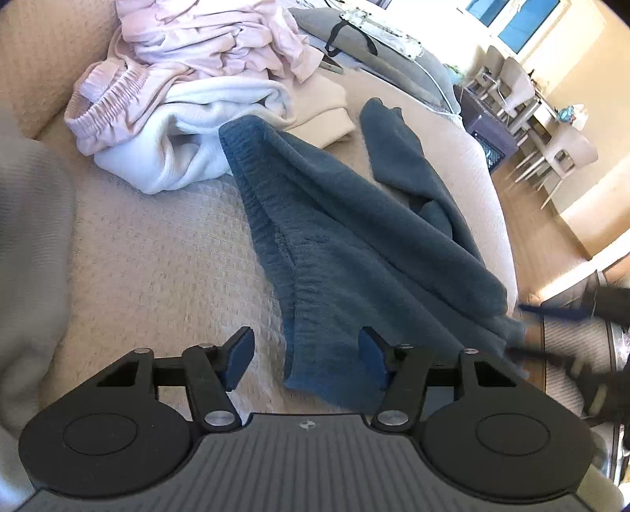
Q: I'd like the distance from the camera to the spot at pixel 276,406. Answer in inches. Answer in a sentence.
A: The distance between the camera and the spot at pixel 276,406 comes out to 6.5 in.
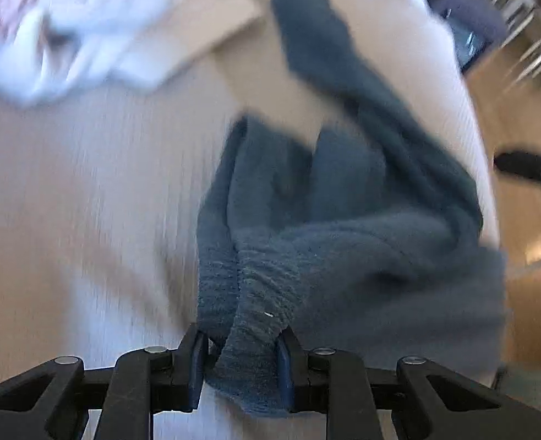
Q: I'd like the distance from the camera to the spot at pixel 59,180. Answer in inches. Answer in a sentence.
A: The distance between the camera and the spot at pixel 59,180 comes out to 8.8 in.
